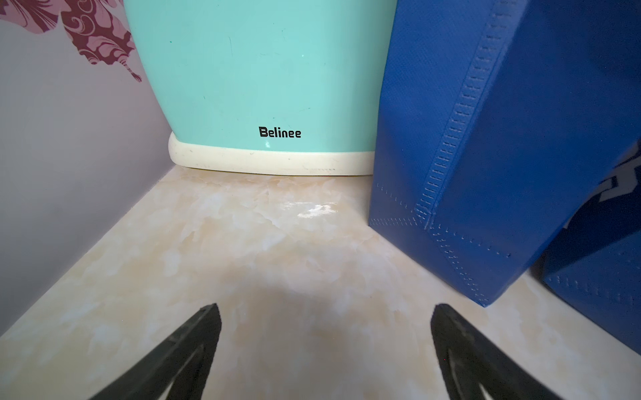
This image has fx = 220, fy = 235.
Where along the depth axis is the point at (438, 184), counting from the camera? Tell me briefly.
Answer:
Depth: 15.0 centimetres.
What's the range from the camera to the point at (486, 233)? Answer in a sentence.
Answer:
It's 14.1 centimetres away.
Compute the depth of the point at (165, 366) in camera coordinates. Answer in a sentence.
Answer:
It's about 6.3 centimetres away.
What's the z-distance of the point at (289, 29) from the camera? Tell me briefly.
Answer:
16.6 centimetres from the camera.
